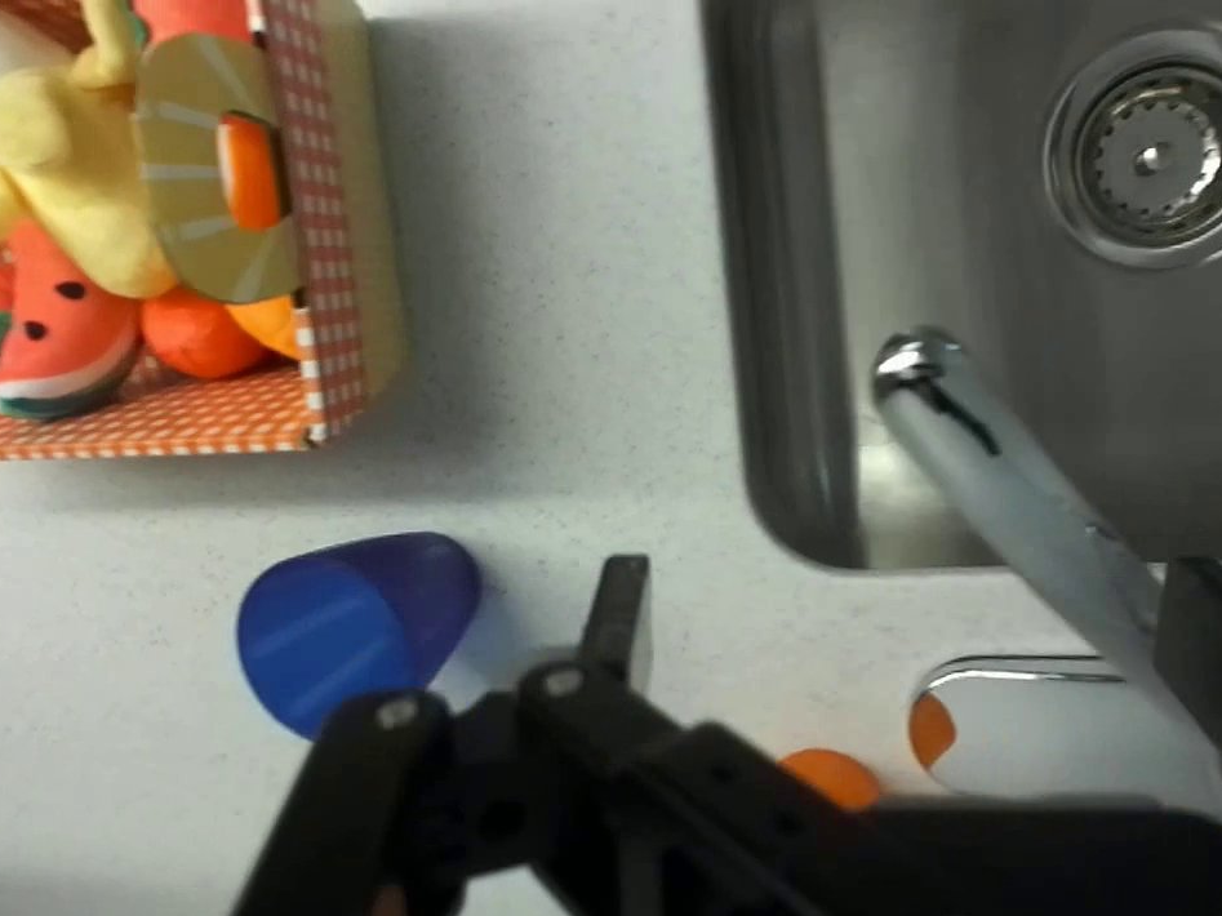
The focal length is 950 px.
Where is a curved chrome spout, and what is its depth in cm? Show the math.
Pixel: (956, 427)
Endpoints: (1005, 560), (1081, 496)
Size in pixels = √((1081 − 1005)² + (560 − 496)²) = 99 px
True size ≈ 2.4 cm
Depth = focal length × true size ÷ size in pixels = 950 × 2.4 ÷ 99 = 23.0 cm
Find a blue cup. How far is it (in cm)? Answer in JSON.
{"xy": [355, 614], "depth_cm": 42.4}
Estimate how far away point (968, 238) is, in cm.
48.8
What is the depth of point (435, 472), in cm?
42.2
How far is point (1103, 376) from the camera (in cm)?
48.6
